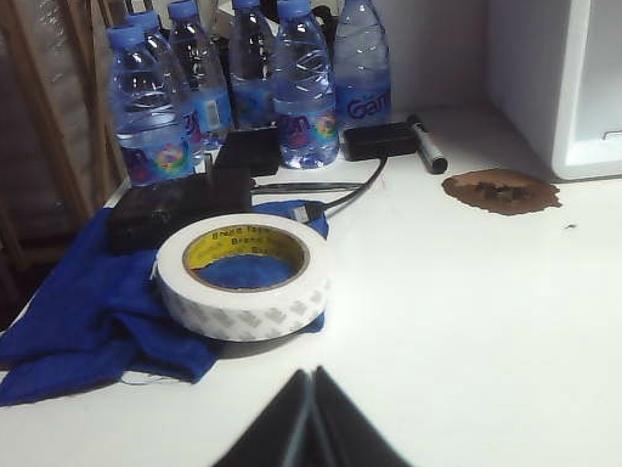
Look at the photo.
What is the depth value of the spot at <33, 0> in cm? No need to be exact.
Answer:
174 centimeters.
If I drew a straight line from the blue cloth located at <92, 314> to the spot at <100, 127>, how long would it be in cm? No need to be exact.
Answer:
177 centimeters.
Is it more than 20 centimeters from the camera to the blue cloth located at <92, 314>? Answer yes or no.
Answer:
Yes.
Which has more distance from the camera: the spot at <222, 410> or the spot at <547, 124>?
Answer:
The spot at <547, 124>.
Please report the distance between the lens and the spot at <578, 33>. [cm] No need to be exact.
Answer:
43 centimeters.
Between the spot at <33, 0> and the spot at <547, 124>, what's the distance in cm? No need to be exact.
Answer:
176 centimeters.
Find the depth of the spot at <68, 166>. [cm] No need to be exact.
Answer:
183 centimeters.
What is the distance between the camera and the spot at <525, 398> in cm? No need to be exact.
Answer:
30 centimeters.
